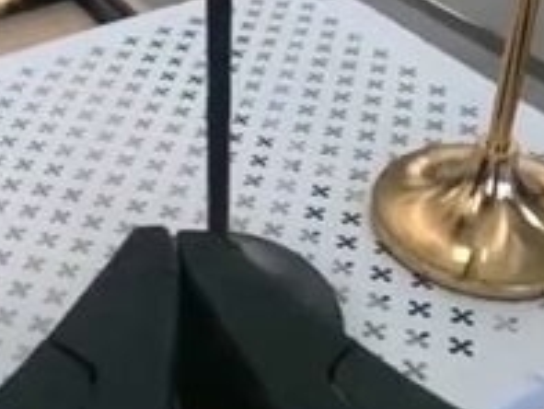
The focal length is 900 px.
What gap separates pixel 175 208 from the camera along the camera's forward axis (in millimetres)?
297

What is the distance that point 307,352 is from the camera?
76 mm

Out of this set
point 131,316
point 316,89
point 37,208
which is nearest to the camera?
point 131,316

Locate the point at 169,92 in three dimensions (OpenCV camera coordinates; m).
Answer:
(-0.040, -0.043, 0.347)

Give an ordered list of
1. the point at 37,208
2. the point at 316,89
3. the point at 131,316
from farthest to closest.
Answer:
the point at 316,89 → the point at 37,208 → the point at 131,316

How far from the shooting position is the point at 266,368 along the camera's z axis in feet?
0.24

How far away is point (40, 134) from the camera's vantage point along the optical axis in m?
0.32

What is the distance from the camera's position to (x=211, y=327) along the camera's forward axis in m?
0.08

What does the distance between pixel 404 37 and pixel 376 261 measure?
13.2 cm

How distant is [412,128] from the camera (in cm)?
33.4

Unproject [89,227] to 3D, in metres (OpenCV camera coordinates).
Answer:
(-0.059, 0.008, 0.287)

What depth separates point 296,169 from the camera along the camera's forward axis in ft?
1.03

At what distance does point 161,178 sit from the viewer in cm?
30.7

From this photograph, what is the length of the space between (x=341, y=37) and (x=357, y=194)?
10.0cm

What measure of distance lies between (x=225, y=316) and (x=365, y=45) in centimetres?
30.7

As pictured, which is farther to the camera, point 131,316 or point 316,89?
point 316,89

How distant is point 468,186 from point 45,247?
12.8 centimetres

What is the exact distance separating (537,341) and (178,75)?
6.47 inches

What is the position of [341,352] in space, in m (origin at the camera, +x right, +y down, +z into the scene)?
(0.005, 0.012, 0.076)

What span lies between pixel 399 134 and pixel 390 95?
24 mm

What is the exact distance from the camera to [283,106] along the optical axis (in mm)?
342
